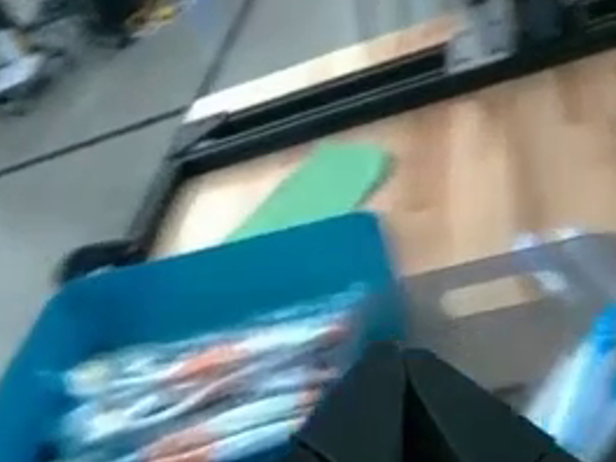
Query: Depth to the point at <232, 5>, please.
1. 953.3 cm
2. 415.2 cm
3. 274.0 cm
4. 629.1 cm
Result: 2
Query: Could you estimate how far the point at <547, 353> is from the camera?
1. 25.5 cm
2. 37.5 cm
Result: 2
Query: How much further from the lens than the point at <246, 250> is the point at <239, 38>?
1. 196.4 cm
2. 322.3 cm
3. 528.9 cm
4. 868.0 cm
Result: 2
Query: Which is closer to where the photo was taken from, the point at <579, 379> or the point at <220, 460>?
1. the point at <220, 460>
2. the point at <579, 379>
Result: 2
